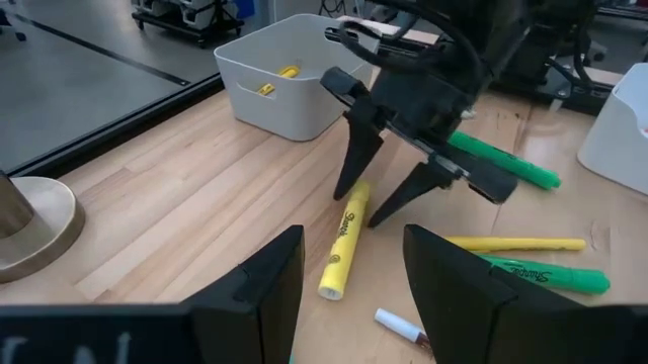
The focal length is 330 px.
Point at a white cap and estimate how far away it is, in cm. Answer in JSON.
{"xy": [403, 328], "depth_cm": 22.2}
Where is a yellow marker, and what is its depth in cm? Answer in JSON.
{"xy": [336, 271], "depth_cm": 24.1}
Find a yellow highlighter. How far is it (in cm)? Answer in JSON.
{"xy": [478, 244], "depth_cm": 27.2}
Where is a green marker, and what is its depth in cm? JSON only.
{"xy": [585, 281], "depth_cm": 24.3}
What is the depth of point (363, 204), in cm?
29.6
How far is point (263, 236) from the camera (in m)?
0.283
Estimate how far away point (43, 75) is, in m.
2.379
